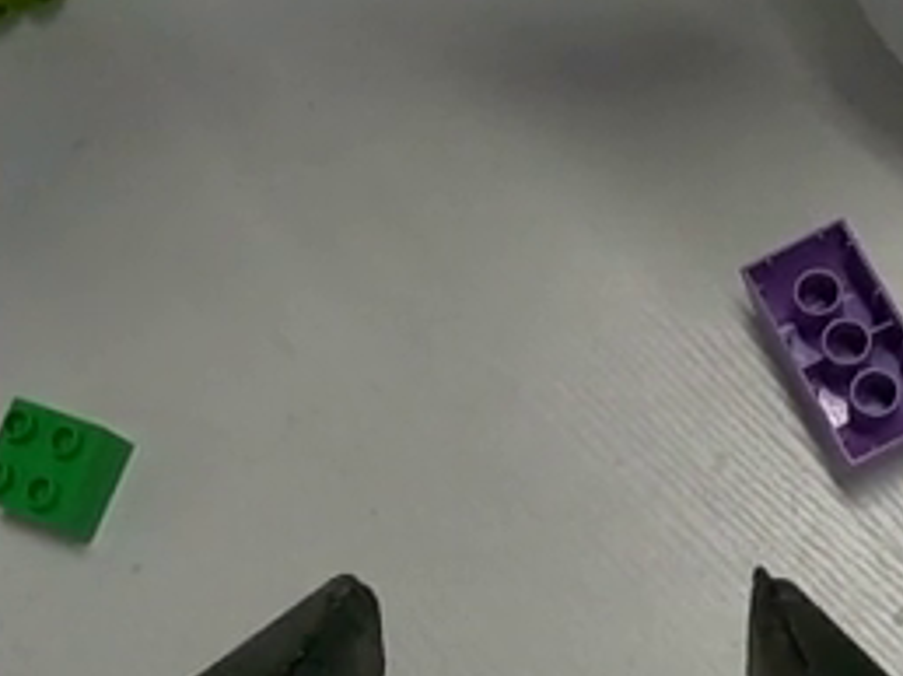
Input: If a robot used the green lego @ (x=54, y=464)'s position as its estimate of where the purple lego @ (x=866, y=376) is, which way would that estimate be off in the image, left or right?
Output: left
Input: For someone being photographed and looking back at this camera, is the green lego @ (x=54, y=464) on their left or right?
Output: right
